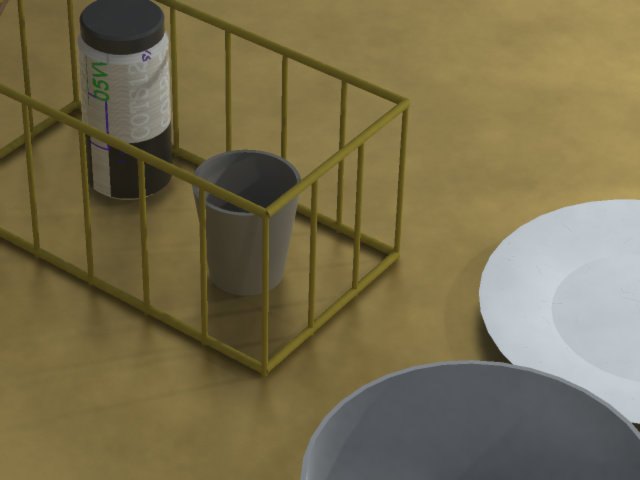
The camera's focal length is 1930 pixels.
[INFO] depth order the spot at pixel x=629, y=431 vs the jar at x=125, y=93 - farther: jar at x=125, y=93
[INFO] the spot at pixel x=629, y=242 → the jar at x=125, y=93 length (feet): 1.2
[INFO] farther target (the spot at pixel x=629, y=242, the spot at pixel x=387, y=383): spot at pixel x=629, y=242
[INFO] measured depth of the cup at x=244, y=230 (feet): 4.3
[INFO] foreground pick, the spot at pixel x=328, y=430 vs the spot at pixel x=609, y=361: spot at pixel x=328, y=430
